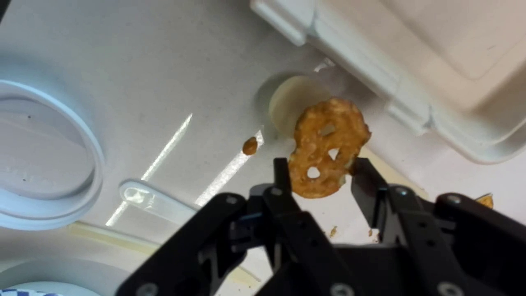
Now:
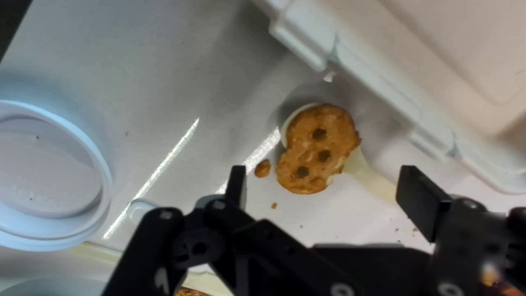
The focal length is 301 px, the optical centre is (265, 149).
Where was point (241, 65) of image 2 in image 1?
[226, 44]
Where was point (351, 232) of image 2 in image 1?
[337, 208]
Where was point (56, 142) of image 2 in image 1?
[48, 121]
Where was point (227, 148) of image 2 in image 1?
[215, 126]
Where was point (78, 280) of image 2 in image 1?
[73, 261]
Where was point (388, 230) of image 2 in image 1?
hidden
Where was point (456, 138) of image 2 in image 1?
[432, 110]
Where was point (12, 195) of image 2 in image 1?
[6, 176]
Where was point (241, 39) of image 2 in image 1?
[224, 18]
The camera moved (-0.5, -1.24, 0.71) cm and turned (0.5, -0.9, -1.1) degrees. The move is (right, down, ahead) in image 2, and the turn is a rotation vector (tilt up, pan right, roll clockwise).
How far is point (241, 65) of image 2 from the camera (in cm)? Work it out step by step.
Same point in image 1: (226, 44)
Lens distortion: small
With the camera's turn undone = (226, 44) rotated by (-0.5, 0.9, 1.1) degrees = (233, 46)
Disparity in y = 46 - 65 = -19 px
Pixels from centre = 46 - 149 = -103 px
Depth = (focal length * move down - pixels from centre * move ahead) / disparity = (301 * (-1.24) - (-103) * 0.71) / (-19) = (-373.24 - (-73.13)) / (-19) = -300.11 / (-19) = 15.8 cm
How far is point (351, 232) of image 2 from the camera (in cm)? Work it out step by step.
Same point in image 1: (337, 208)
Lens distortion: small
With the camera's turn undone = (337, 208) rotated by (-0.5, 0.9, 1.1) degrees = (341, 212)
Disparity in y = 212 - 232 = -20 px
Pixels from centre = 212 - 149 = 63 px
Depth = (focal length * move down - pixels from centre * move ahead) / disparity = (301 * (-1.24) - 63 * 0.71) / (-20) = (-373.24 - 44.73) / (-20) = -417.97 / (-20) = 20.9 cm
